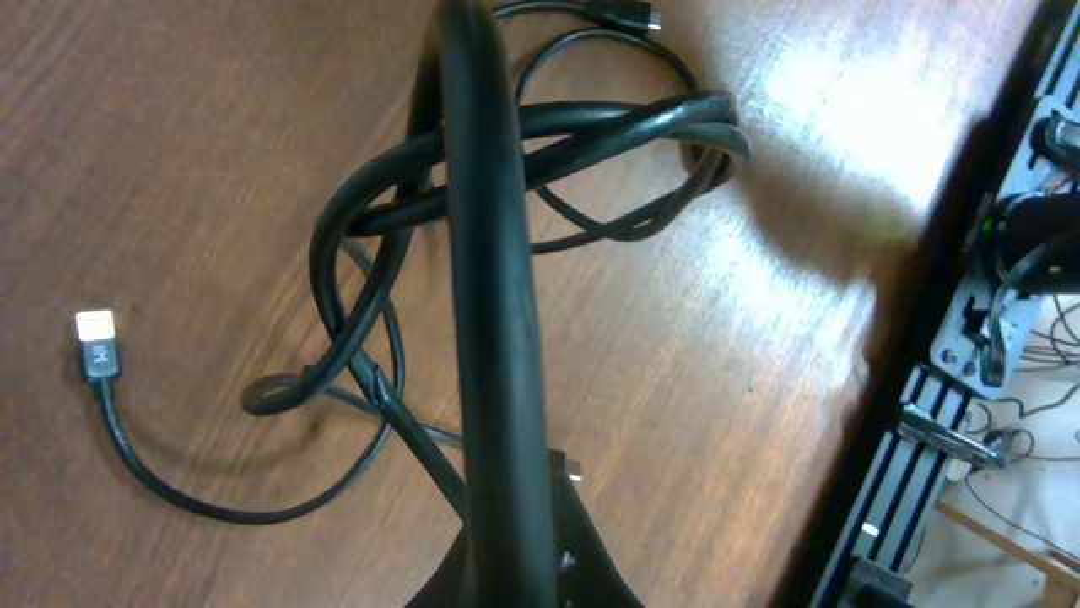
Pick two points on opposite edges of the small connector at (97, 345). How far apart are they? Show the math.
Actual size ≈ 3.2 cm
Edges: (92, 311), (102, 376)
Size in pixels = sqrt((102 - 92)^2 + (376 - 311)^2) = 66 px
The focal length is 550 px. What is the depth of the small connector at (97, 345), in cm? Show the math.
Depth = focal length * actual size / size in pixels = 550 * 3.2 / 66 = 26.7 cm
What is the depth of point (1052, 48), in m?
0.381
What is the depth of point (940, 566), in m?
1.434
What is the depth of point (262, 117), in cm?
27.4
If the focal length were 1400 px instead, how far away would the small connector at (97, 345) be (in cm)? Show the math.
Depth = focal length * actual size / size in pixels = 1400 * 3.2 / 66 = 67.9 cm
